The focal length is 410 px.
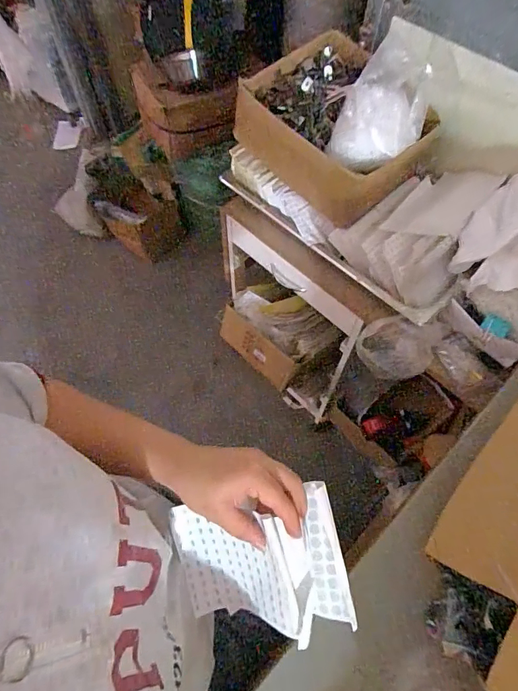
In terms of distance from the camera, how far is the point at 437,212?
0.774 m

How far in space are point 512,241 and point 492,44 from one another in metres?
0.316

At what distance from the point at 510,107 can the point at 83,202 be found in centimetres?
159.2

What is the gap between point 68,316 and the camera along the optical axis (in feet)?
4.694

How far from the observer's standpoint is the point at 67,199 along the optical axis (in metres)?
1.798

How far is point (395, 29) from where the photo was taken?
2.505 ft

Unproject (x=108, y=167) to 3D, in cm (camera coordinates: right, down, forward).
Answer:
(-61.4, -72.1, 170.5)

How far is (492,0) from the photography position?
659 mm

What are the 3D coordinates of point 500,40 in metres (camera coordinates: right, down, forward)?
(0.384, -0.483, 0.687)

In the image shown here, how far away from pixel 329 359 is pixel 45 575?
2.839 ft

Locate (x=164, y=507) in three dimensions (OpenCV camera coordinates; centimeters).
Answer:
(-9.7, 16.6, 41.5)

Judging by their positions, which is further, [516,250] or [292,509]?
[516,250]

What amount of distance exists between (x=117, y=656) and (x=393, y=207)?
814 millimetres

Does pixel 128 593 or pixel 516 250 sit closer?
pixel 128 593

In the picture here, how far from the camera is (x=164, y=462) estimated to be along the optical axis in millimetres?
375

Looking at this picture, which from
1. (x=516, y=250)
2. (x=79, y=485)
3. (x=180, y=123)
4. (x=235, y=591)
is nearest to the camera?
(x=79, y=485)

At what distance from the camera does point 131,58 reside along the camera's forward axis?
1.352m

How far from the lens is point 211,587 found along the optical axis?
1.412ft

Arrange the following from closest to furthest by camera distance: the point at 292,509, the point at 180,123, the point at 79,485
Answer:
the point at 79,485 → the point at 292,509 → the point at 180,123

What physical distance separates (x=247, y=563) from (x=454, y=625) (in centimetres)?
25.4

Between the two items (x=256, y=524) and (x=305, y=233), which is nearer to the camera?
(x=256, y=524)

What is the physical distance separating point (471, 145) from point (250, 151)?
1.361 ft

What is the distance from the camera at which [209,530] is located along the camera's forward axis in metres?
0.422
